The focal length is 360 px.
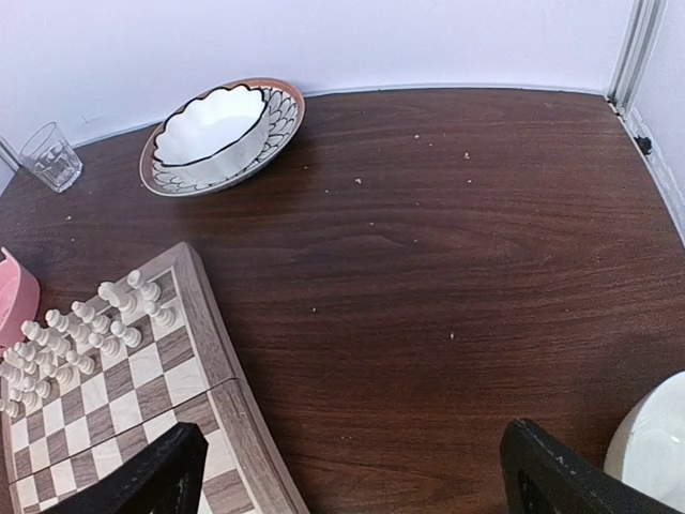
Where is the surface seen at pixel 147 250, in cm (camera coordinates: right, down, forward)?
(-21.2, -0.4, 34.6)

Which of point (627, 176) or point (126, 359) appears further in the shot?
point (627, 176)

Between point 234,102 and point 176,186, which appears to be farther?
point 234,102

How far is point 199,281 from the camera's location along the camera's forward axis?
28.4cm

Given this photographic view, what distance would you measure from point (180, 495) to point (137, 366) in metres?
0.21

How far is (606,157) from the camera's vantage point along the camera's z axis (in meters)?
0.32

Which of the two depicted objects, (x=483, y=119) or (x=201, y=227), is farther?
(x=483, y=119)

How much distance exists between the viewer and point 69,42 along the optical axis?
37.8 cm

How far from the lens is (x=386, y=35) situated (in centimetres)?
39.1

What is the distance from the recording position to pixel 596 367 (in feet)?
0.71

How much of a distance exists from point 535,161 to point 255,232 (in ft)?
0.95

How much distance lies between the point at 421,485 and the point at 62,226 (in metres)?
0.53

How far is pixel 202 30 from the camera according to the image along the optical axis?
0.39 metres

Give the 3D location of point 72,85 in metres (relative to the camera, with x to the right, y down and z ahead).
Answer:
(-0.464, -0.284, 0.443)

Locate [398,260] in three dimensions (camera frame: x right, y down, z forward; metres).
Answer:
(0.041, 0.005, 0.293)

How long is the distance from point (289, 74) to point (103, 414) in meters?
0.45

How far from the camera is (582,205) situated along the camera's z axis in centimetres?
29.3

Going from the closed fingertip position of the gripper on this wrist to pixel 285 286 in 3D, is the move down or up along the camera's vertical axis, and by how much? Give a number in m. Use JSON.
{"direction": "up", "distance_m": 0.028}

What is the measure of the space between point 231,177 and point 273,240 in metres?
0.08

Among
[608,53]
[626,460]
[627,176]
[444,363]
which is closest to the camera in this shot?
[626,460]

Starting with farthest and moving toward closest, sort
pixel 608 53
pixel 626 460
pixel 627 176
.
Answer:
pixel 608 53, pixel 627 176, pixel 626 460

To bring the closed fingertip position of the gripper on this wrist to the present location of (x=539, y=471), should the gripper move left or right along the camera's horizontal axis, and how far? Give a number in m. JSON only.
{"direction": "right", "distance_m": 0.046}

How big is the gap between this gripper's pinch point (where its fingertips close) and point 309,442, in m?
0.15

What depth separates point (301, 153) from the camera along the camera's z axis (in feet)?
1.26

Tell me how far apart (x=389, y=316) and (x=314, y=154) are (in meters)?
0.20

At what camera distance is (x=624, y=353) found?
215 millimetres

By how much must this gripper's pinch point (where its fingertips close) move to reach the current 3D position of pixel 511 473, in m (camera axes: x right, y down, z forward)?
(0.045, 0.009, -0.008)
